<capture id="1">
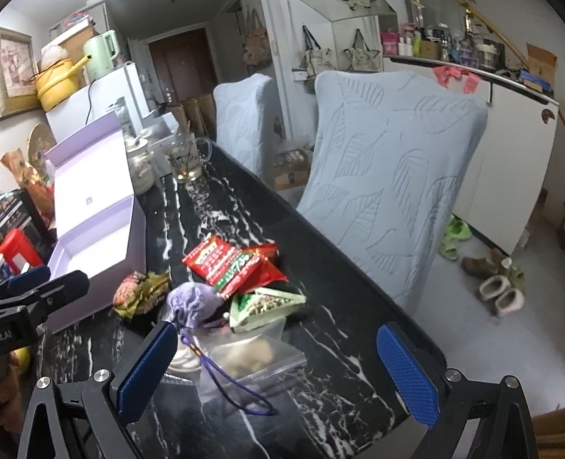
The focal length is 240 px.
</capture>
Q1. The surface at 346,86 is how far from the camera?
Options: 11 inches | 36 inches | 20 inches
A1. 20 inches

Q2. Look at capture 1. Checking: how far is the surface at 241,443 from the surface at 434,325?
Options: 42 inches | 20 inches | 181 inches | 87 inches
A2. 42 inches

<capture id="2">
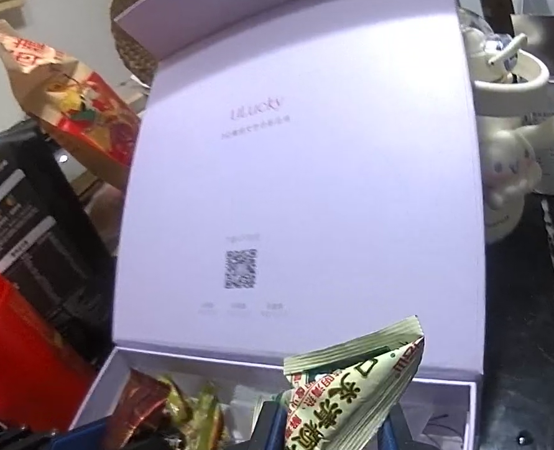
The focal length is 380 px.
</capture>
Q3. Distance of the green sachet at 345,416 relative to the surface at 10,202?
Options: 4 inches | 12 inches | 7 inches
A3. 12 inches

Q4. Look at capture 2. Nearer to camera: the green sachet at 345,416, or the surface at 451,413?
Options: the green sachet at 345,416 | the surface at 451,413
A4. the green sachet at 345,416

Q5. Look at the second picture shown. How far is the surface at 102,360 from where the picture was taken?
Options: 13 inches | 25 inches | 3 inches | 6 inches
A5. 13 inches

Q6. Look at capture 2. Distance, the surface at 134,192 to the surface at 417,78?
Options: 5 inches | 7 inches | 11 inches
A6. 7 inches

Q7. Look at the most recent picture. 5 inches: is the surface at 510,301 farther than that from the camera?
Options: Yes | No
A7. Yes

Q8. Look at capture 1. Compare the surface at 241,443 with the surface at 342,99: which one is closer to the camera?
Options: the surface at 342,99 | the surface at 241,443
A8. the surface at 241,443

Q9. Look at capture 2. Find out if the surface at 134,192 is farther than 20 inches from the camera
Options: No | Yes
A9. No

